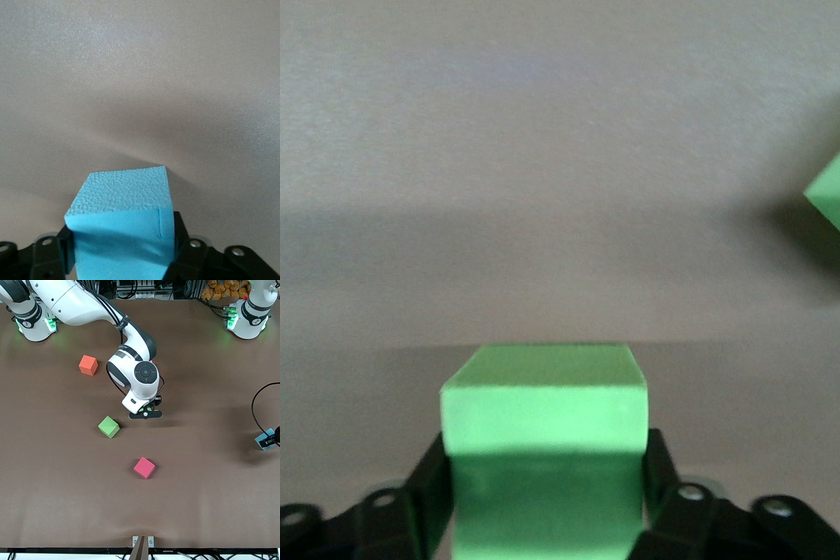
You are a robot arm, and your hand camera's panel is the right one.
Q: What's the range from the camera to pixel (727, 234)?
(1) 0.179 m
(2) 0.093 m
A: 1
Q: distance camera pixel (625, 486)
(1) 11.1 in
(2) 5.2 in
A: 2
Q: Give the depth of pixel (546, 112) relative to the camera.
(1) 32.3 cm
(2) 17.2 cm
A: 2
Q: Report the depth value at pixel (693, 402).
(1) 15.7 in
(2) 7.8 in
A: 2
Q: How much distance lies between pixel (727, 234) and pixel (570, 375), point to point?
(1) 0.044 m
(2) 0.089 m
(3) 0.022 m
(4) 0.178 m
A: 2
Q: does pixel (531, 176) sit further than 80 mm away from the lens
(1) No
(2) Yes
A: 2
